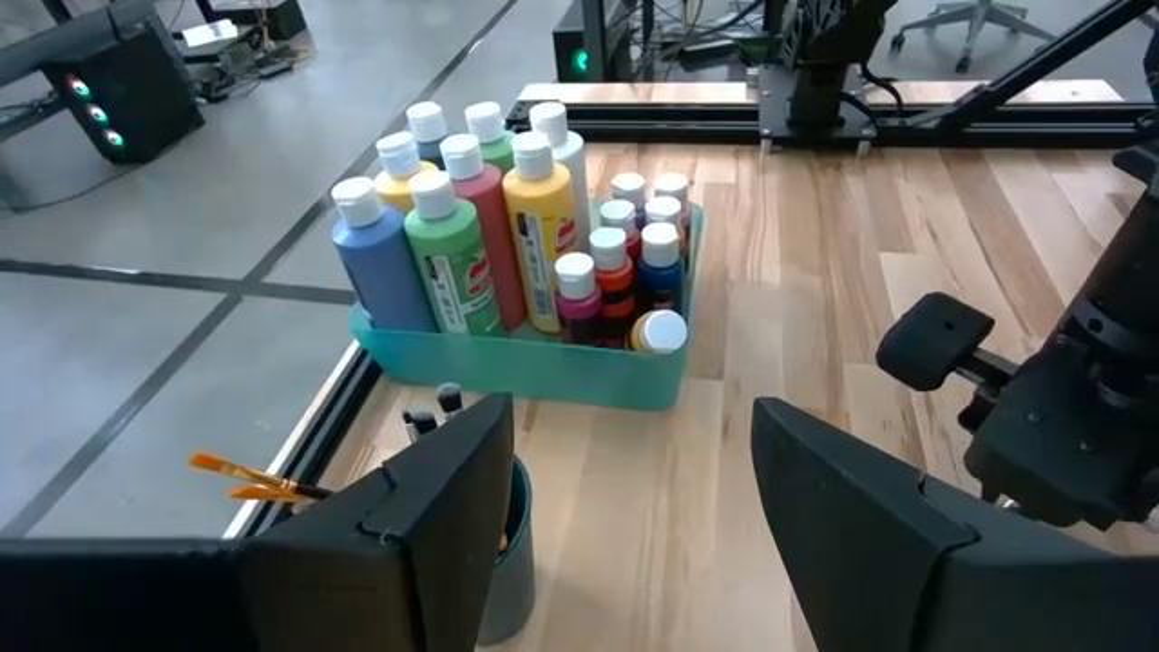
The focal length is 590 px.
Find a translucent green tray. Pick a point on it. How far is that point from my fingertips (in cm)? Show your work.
Where the fingertips would meet: at (637, 433), depth ≈ 11.0 cm
Translucent green tray: at (520, 363), depth ≈ 42.1 cm
Forward = object depth - fingertip depth = 42.1 - 11.0 = 31.1 cm
Right of the fingertips ≈ -5.5 cm
Down from the fingertips ≈ 0.4 cm
Distance = √(forward² + right² + down²) = √(31.1² + (-5.5)² + 0.4²) = 31.6 cm
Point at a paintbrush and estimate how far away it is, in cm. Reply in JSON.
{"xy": [250, 473], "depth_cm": 24.8}
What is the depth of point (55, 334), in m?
1.893
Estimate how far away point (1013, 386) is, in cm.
28.1
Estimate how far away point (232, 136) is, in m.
2.886
